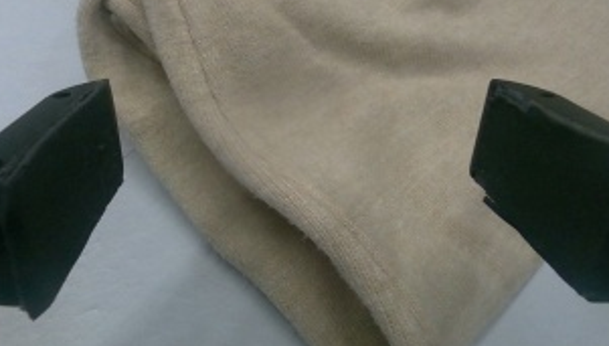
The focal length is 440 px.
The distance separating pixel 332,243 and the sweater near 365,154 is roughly 0.038 m.
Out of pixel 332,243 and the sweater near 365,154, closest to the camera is pixel 332,243.
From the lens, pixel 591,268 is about 0.075 m away.
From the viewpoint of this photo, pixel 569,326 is 0.130 m away.
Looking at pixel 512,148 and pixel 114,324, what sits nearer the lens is pixel 512,148.
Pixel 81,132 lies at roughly 0.079 m from the camera.
